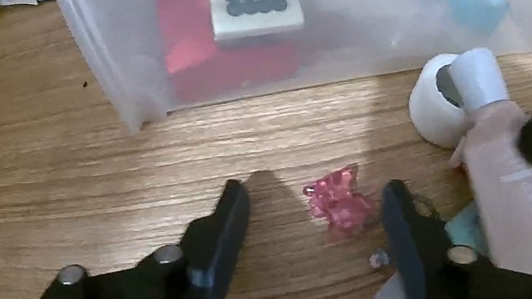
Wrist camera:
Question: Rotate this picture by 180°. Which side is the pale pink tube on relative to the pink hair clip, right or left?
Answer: Left

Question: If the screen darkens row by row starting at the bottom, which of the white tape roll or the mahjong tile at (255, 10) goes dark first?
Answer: The white tape roll

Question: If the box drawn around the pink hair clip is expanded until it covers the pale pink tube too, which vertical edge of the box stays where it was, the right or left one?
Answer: Left

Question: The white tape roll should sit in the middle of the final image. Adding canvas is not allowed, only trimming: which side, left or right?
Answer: Left

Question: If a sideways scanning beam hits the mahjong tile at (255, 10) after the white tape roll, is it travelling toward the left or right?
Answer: Left

